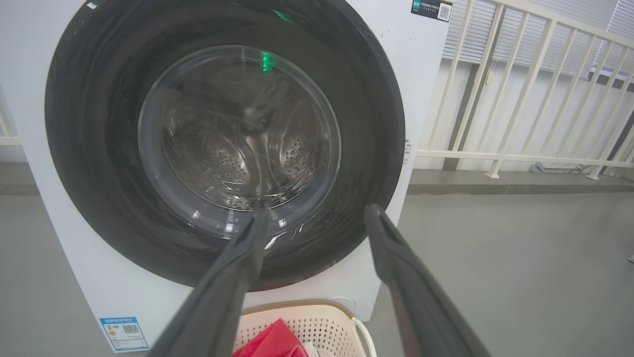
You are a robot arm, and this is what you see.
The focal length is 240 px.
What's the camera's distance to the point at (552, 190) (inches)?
59.8 inches
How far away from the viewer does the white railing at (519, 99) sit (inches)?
51.3 inches
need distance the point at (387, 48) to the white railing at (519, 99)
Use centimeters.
146.9 centimeters
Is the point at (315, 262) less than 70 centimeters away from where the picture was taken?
yep
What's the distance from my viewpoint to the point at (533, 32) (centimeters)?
115.9 centimeters
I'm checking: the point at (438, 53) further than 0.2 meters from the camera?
yep
